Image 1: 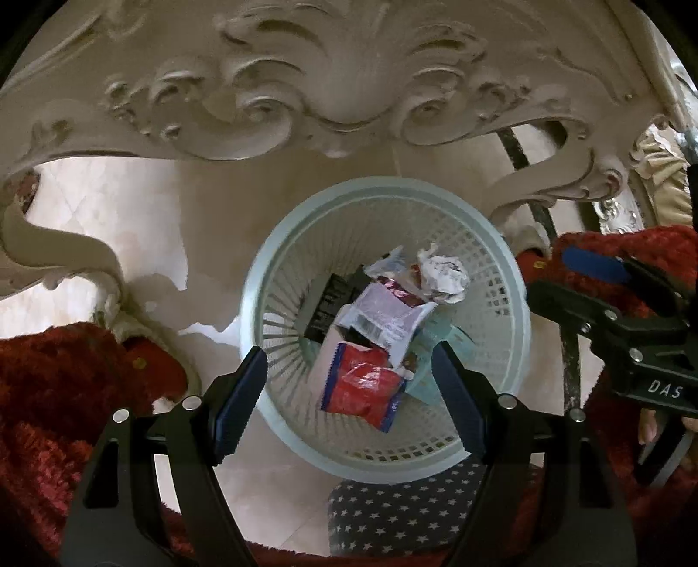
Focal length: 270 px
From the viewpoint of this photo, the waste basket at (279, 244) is 18 cm away.
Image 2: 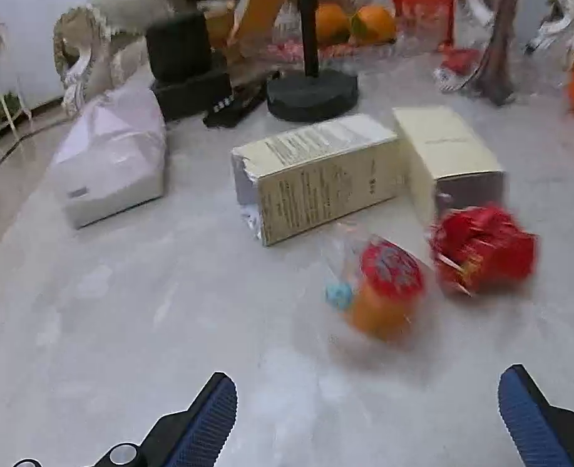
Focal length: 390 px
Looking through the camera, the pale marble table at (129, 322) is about 21 cm away.
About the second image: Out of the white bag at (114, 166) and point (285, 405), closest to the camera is point (285, 405).
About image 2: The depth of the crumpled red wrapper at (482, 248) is 17 cm.
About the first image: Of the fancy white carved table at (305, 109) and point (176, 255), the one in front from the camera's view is the fancy white carved table at (305, 109).
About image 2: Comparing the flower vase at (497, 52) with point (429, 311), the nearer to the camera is point (429, 311).
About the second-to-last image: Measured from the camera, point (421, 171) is 50 cm away.
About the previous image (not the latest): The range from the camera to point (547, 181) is 29 cm.
